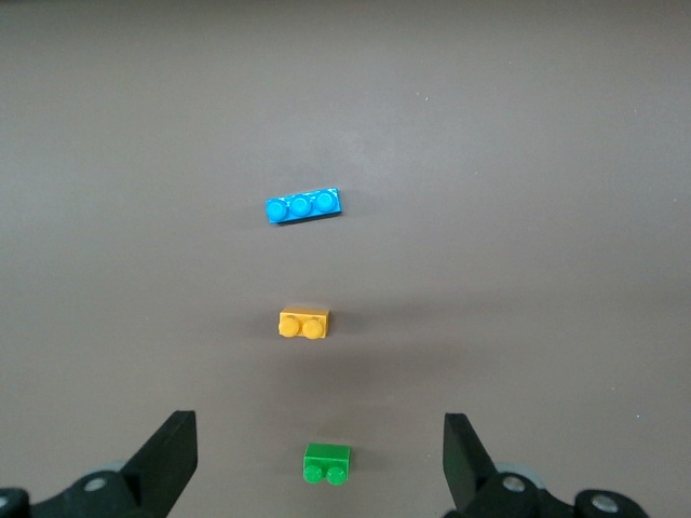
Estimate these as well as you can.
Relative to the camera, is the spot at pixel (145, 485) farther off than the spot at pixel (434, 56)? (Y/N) N
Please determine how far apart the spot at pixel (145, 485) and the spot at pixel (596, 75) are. Approximately 65.1 cm
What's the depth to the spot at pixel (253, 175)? Approximately 57.7 cm
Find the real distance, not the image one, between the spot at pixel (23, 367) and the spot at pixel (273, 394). Approximately 38.0 cm
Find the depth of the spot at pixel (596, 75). Approximately 54.3 cm
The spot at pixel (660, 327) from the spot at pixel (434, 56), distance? Approximately 48.3 cm
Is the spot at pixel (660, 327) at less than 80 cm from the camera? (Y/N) Y
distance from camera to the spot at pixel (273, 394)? Approximately 60.9 cm
